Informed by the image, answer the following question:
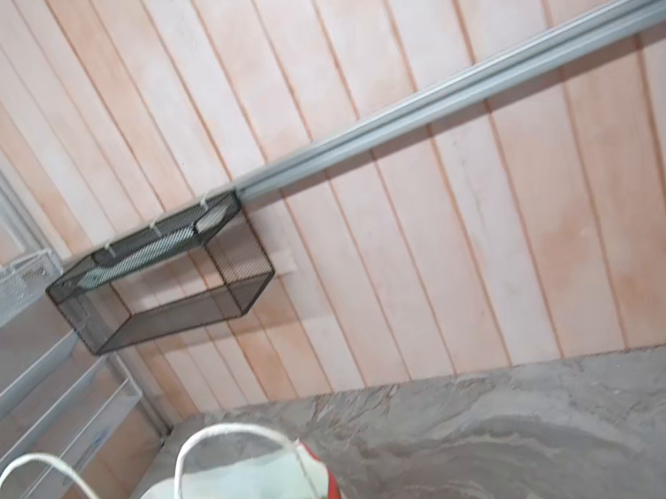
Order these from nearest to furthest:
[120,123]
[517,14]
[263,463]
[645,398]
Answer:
[263,463]
[517,14]
[645,398]
[120,123]

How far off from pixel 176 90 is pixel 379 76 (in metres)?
0.287

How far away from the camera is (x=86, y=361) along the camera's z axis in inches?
33.89

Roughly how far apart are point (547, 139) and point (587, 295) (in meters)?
0.194

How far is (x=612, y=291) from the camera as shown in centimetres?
62.4

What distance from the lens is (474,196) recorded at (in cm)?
62.5

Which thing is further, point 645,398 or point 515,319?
point 515,319

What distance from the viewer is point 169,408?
3.205 ft

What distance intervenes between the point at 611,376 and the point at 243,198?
513 millimetres

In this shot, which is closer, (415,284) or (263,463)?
(263,463)

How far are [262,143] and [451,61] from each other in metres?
0.259

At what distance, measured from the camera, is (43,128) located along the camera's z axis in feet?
2.501

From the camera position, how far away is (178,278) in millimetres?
812

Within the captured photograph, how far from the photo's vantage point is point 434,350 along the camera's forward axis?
2.401ft

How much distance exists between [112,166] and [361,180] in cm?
41.2

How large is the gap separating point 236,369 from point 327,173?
41.0cm

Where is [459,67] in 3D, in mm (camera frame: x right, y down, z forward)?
(136, -187, 569)

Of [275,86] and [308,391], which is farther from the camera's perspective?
[308,391]

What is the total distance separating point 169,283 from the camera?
2.708 feet

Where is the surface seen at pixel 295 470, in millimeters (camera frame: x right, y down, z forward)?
(-29, 149, 331)

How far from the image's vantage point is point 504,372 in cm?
69.5

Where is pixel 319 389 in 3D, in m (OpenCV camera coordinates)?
(-0.029, 0.234, 0.831)

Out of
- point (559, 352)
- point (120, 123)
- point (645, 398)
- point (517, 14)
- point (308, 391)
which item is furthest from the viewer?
point (308, 391)
